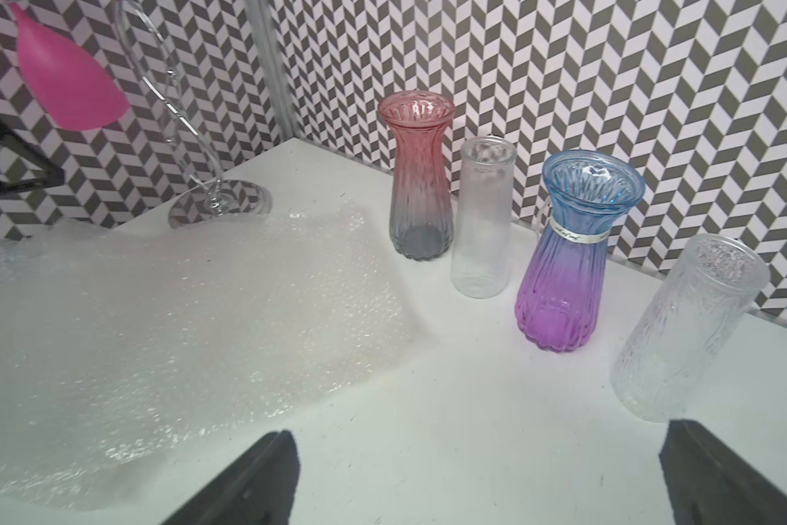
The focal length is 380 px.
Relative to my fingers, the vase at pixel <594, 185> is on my right.
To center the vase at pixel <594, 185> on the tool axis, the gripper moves 151 millimetres to the right and 47 millimetres down.
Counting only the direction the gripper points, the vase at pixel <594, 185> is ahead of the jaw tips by 303 millimetres.
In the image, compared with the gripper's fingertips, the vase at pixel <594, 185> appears higher.
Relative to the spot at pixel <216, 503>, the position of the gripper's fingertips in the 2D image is higher.
